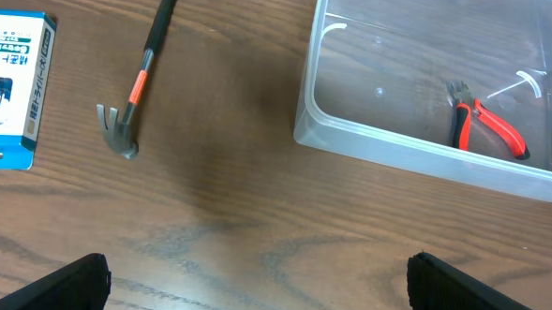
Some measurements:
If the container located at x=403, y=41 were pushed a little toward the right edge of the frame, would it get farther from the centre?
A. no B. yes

B

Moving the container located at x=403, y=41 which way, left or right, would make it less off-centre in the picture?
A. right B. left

B

